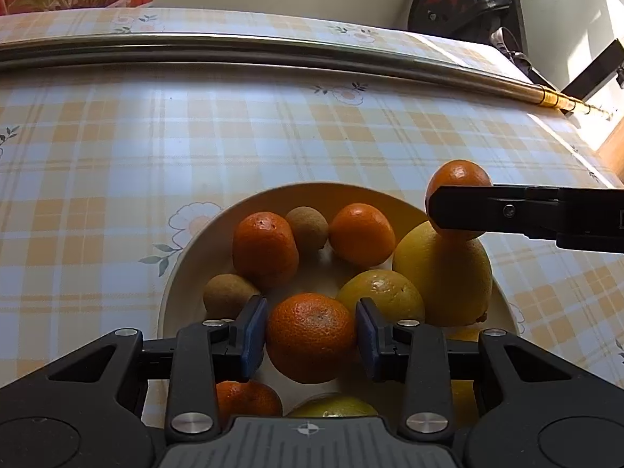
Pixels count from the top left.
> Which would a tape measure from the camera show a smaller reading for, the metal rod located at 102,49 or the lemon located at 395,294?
The lemon
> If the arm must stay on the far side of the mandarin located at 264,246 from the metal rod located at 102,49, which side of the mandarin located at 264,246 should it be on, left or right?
Right
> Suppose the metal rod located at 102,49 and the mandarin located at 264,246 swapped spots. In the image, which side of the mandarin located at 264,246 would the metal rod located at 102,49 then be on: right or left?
Right
